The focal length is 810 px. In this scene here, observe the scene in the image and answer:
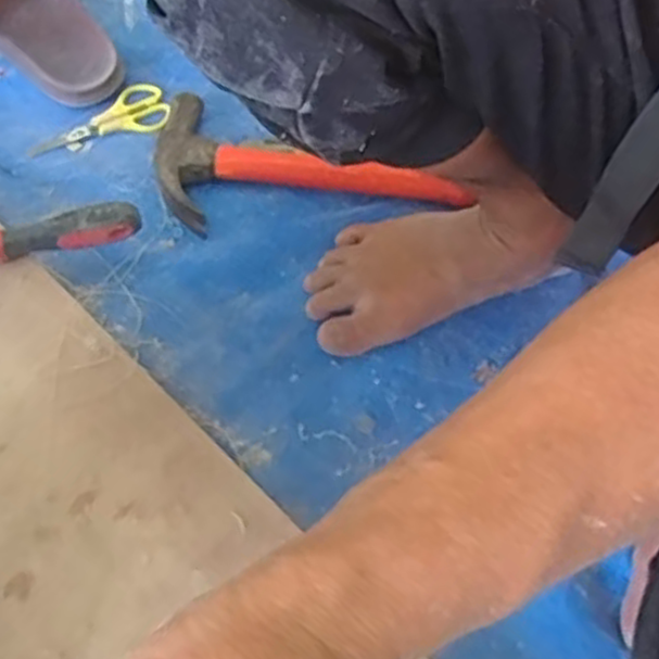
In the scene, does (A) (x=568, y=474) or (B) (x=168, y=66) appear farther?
(B) (x=168, y=66)

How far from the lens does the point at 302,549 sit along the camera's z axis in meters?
0.205

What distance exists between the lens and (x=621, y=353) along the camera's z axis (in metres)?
0.242

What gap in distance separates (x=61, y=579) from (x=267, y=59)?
1.071 feet

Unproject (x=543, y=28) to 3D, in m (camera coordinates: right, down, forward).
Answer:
(0.079, -0.113, 0.310)

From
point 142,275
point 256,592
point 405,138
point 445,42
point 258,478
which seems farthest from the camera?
point 142,275

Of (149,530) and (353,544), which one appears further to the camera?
(149,530)

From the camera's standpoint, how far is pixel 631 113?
35.7 centimetres

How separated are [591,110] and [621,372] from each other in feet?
0.524

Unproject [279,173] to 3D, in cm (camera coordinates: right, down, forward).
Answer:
(-4.2, -12.7, 64.9)

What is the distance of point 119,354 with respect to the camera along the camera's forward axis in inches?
20.63

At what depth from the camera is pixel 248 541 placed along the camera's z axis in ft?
1.574

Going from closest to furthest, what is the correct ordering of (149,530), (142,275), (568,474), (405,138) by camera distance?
(568,474) < (405,138) < (149,530) < (142,275)

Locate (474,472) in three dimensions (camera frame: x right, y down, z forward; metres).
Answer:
(0.038, 0.038, 0.220)

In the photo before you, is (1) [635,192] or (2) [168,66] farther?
(2) [168,66]

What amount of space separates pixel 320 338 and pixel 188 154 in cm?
18.5

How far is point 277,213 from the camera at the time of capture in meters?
0.639

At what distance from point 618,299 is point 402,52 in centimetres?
11.7

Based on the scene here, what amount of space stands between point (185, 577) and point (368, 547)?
0.963ft

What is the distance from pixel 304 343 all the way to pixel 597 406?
36.8 cm

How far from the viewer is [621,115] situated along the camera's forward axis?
35.9 centimetres

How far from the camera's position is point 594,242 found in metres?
0.406

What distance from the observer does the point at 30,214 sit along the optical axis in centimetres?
61.2
